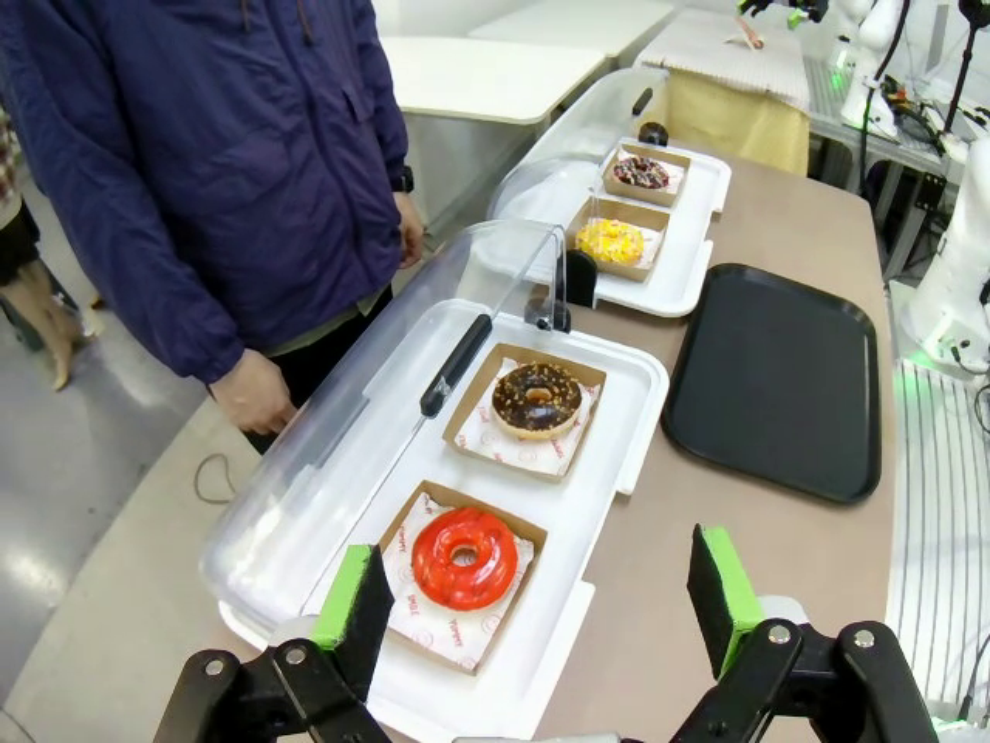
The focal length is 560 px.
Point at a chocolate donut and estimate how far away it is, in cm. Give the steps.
Location: (537, 398)
Endpoints: (492, 400), (580, 400)
Apparent size = 580 − 492 = 88 px
True size ≈ 9.1 cm
Distance from the camera = focal length × true size / apparent size = 560 × 9.1 / 88 = 57.9 cm
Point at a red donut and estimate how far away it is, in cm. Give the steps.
Location: (475, 533)
Endpoints: (413, 559), (517, 559)
Apparent size = 517 − 413 = 104 px
True size ≈ 8.8 cm
Distance from the camera = focal length × true size / apparent size = 560 × 8.8 / 104 = 47.4 cm
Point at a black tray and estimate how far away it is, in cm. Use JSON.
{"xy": [775, 387], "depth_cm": 61.2}
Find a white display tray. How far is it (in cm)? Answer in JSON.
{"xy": [421, 697], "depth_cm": 40.8}
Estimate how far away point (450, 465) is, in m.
0.56
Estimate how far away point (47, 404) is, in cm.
182.5
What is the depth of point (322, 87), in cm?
56.8
